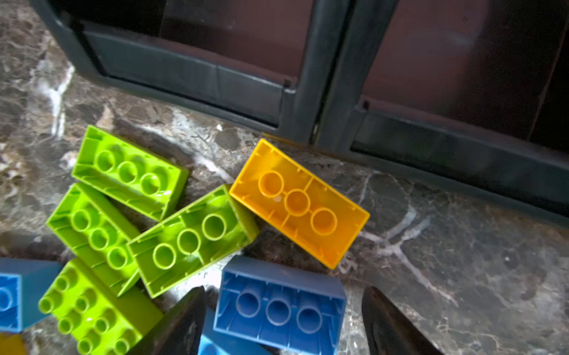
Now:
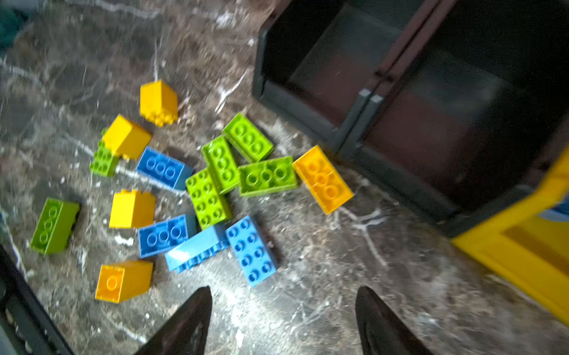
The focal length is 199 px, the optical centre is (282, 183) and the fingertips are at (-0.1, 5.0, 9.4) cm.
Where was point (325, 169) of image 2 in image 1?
[297, 177]
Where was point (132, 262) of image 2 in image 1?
out of view
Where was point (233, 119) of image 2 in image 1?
[85, 140]
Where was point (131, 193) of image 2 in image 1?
out of view
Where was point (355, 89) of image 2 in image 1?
out of view
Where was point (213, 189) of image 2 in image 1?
[101, 297]
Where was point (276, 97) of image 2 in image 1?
[134, 62]
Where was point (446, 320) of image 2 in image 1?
out of view
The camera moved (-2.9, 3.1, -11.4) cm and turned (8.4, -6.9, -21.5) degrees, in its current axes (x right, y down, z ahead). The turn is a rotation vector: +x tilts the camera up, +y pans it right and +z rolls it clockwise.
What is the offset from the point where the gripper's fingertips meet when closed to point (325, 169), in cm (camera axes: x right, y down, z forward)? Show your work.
Same point in image 1: (297, 177)
Lens distortion: small
Corrected for the turn = (297, 177) rotated by (-8.4, 6.9, 21.5) degrees = (317, 216)
Parallax in y = 216 - 169 = 47 px
Pixels from centre = 216 - 183 = 33 px
Depth = (focal length * move down - pixels from centre * move ahead) / parallax = (199 * 3.1 - 33 * (-11.4)) / 47 = (616.9 - (-376.2)) / 47 = 993.1 / 47 = 21.1 cm
Right of the camera = (x - centre x) * depth / focal length = (325 - 282) * 21.1 / 199 = 4.6 cm
Down from the camera = (y - centre y) * depth / focal length = (169 - 183) * 21.1 / 199 = -1.5 cm
Offset = (right, down, depth) - fingertips = (4.6, -1.5, 21.1) - (-0.1, 5.0, 9.4) = (4.7, -6.5, 11.7) cm
If I closed now, would that point be between the fingertips? no
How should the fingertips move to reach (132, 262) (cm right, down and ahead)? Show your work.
Same point in image 1: out of view, so can't triangulate
Depth by eye ≈ 24.0 cm
Right of the camera ≈ -18.1 cm
Down from the camera ≈ 9.0 cm
Offset = (right, down, depth) - fingertips = (-18.1, 9.0, 24.0) - (-0.1, 5.0, 9.4) = (-18.0, 4.0, 14.6) cm
If I closed now, would that point be between the fingertips? no
